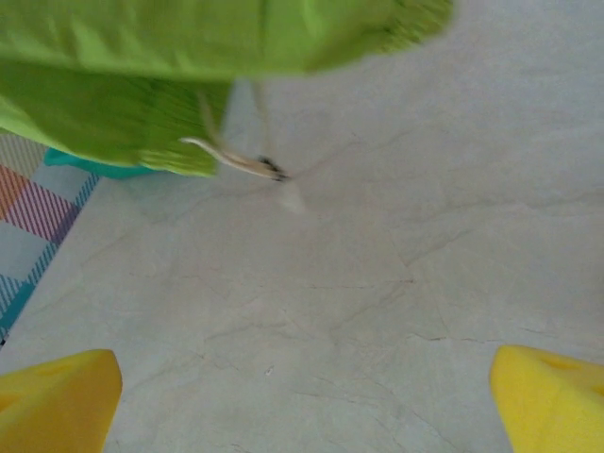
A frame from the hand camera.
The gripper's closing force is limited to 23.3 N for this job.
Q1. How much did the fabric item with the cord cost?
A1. The photo can't tell us its price.

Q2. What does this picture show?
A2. A bright green piece of fabric with gathered edges and a pale cord is above a light, marbled surface, with a patterned cloth at the left and two yellow gripper fingers at the bottom corners.

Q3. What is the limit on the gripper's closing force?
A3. 23.3 N

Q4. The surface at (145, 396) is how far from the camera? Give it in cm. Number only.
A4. 41.3

